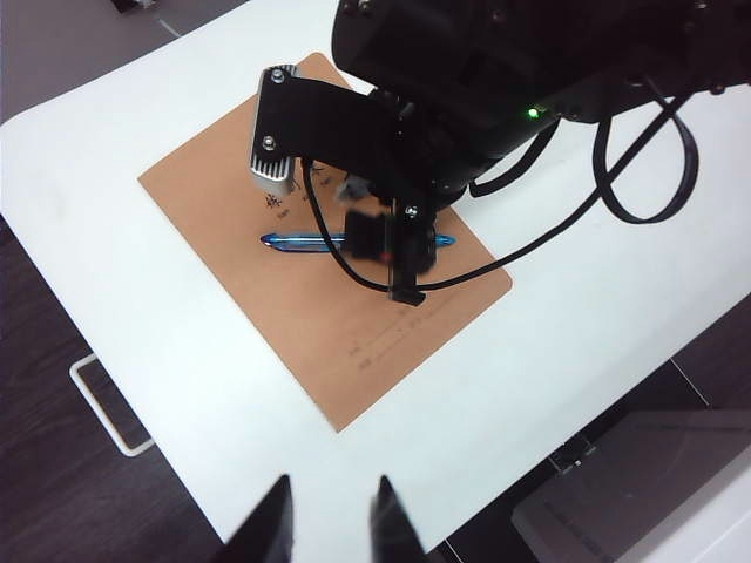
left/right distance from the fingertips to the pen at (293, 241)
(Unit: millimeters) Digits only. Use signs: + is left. 65
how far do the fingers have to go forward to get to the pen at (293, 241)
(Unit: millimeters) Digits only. 310
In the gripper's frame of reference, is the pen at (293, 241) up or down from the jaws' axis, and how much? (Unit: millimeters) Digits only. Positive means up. -92
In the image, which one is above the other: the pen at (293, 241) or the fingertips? the pen at (293, 241)
